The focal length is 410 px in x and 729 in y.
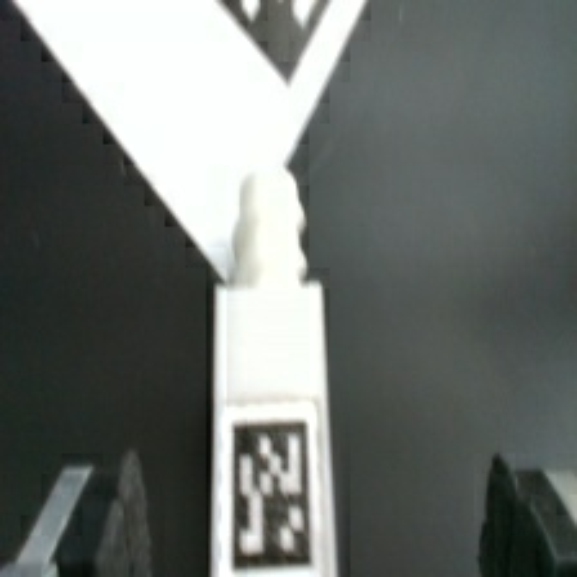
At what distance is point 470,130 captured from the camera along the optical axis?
0.533 feet

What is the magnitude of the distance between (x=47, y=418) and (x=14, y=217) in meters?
0.047

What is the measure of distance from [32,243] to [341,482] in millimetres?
120

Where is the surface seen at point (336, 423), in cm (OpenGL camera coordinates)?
(1.5, -2.7, -13.8)

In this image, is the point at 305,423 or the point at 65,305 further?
the point at 65,305

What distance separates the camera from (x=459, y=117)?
0.536 feet

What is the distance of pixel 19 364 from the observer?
14.0 cm

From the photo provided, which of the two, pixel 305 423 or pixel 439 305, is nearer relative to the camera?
pixel 305 423

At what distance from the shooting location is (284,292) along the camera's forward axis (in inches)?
4.52

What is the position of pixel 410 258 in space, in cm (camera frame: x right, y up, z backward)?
(4.4, 0.5, -15.1)

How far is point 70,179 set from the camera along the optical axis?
15.4 centimetres

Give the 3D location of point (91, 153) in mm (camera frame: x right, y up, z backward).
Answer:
(-77, 28, -156)

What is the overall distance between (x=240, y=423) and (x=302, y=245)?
0.055m

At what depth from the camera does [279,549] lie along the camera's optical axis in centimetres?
10.1

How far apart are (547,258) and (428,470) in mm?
66

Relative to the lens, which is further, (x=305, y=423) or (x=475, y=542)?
(x=475, y=542)

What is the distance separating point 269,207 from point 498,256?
3.48 inches

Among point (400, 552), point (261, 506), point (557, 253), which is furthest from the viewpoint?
point (557, 253)

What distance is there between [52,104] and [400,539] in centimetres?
15.7

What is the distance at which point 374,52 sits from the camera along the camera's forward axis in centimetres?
16.9

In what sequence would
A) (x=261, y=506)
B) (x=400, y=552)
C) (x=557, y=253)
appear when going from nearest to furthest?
1. (x=261, y=506)
2. (x=400, y=552)
3. (x=557, y=253)

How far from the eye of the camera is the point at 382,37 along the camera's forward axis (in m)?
0.170

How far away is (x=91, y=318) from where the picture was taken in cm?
14.3
